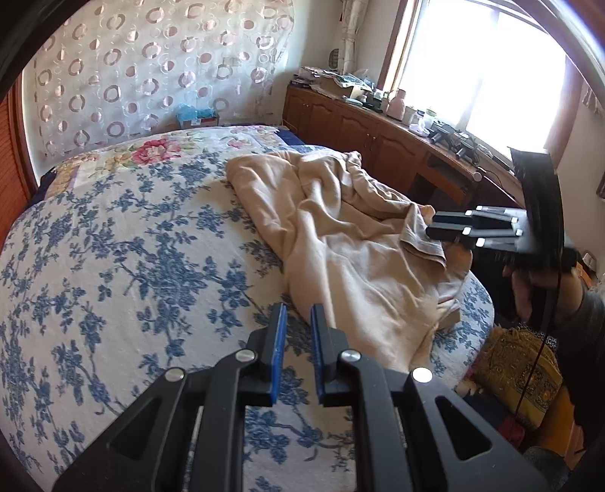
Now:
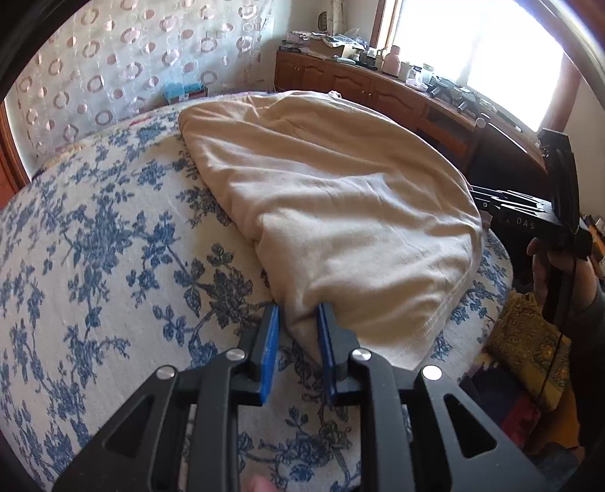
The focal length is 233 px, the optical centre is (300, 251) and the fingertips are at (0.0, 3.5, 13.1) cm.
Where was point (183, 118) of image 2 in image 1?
[233, 168]
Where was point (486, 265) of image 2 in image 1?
[472, 309]
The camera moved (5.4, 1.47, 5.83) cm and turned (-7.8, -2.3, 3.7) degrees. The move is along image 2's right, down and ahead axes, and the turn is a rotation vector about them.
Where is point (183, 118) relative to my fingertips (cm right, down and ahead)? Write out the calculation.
In image 1: (233, 168)
Lens distortion: too large to triangulate
Estimated depth ≈ 23.1 cm
Right of the camera ≈ -14.6 cm
Down from the camera ≈ -16.7 cm
Offset = (right, down, depth) − fingertips = (-14.6, -16.7, 23.1) − (0.0, 3.5, 13.1) = (-14.6, -20.2, 10.0) cm
Would closing now pinch that exact spot? no
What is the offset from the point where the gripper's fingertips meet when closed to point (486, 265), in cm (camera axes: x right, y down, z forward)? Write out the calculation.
In image 1: (472, 309)
Lens distortion: too large to triangulate
Estimated depth ≈ 18.4 cm
Right of the camera ≈ 19.3 cm
Down from the camera ≈ 1.4 cm
Offset = (right, down, depth) − fingertips = (19.3, 1.4, 18.4) − (0.0, 3.5, 13.1) = (19.3, -2.1, 5.3) cm
Would closing now pinch that exact spot? no
